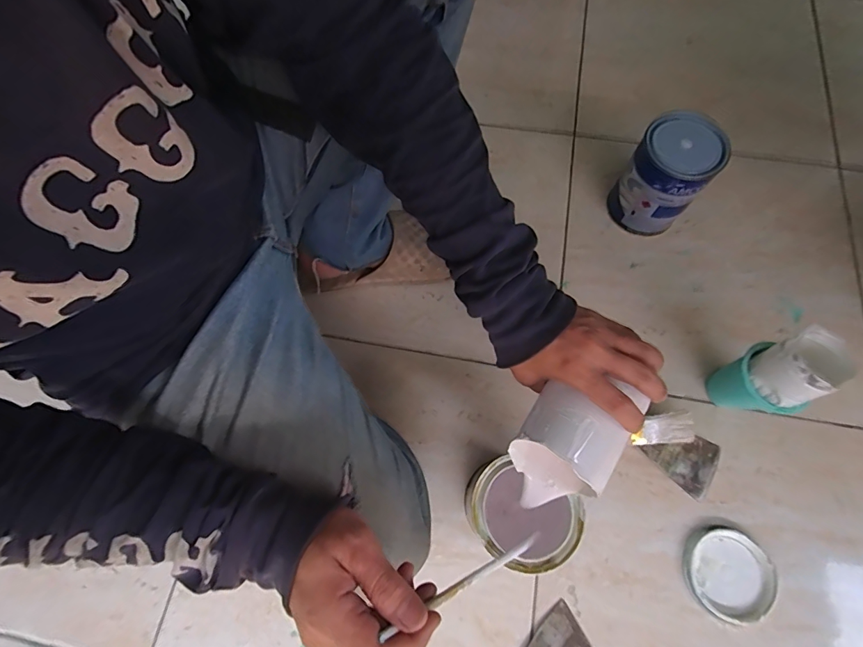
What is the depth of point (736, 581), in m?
0.448
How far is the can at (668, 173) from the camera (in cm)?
54.7
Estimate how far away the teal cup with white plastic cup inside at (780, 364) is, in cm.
45.8
